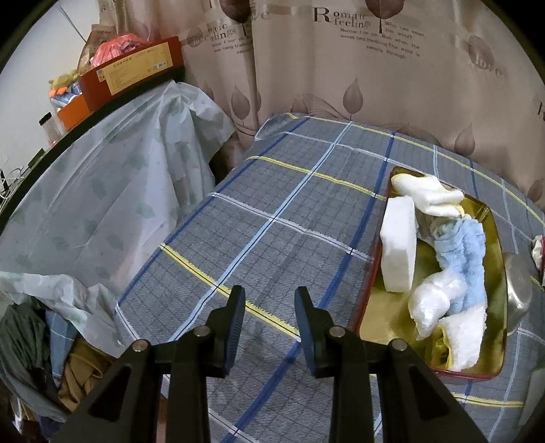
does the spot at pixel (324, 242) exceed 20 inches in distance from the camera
No.
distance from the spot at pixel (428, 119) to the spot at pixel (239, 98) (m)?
0.444 meters.
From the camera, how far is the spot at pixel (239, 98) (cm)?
42.5 centimeters.
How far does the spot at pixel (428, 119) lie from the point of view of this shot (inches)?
11.9 inches.
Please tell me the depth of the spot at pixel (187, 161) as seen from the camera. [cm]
65.4 centimeters.
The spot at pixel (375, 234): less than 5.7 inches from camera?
No.
